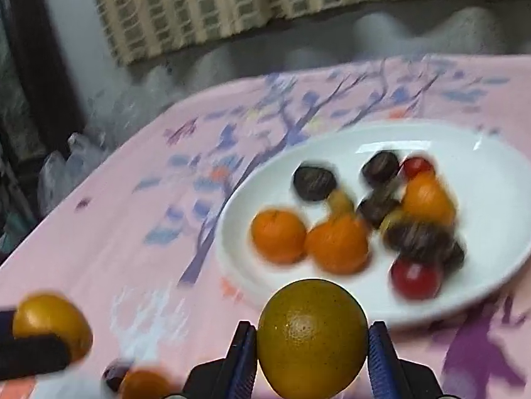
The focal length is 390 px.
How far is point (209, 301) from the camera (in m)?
0.28
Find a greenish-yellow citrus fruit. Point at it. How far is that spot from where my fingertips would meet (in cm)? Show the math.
Where the fingertips would meet: pixel (316, 341), depth ≈ 12.9 cm
Greenish-yellow citrus fruit: pixel (312, 351), depth ≈ 10.9 cm
Ahead = object depth − fingertip depth = 10.9 − 12.9 = -2.0 cm
Right of the fingertips ≈ -0.1 cm
Down from the fingertips ≈ -0.3 cm
Total distance = √(ahead² + right² + down²) = √((-2.0)² + (-0.1)² + (-0.3)²) = 2.0 cm
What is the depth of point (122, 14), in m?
1.05
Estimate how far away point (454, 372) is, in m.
0.19
